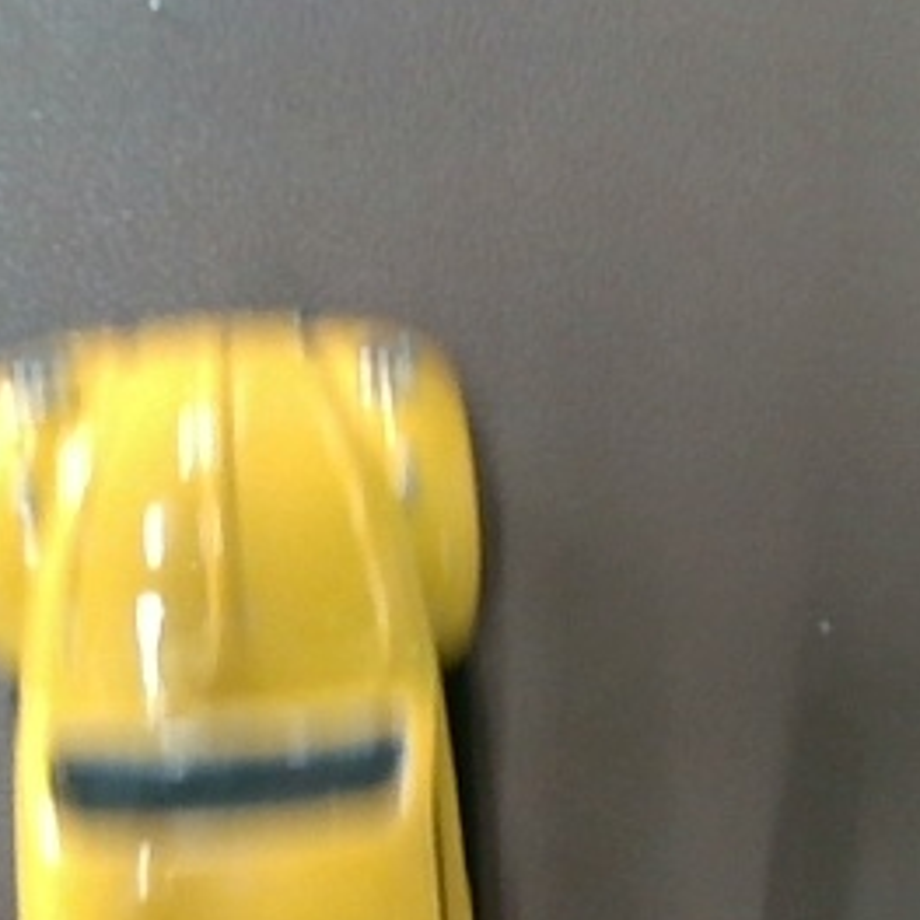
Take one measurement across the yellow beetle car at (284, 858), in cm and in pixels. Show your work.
Physical span ≈ 3.9 cm
Edges: (17, 866), (458, 853)
Span in the image = √((458 − 17)² + (866 − 853)²) = 441 px
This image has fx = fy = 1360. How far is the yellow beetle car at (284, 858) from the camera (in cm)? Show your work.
Depth = focal length × physical span ÷ span in the image = 1360 × 3.9 ÷ 441 = 12.0 cm
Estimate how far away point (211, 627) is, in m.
0.115
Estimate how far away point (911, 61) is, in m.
0.144
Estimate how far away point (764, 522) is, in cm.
14.8
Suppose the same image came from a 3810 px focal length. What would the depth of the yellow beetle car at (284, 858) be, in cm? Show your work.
Depth = focal length × physical span ÷ span in the image = 3810 × 3.9 ÷ 441 = 33.7 cm
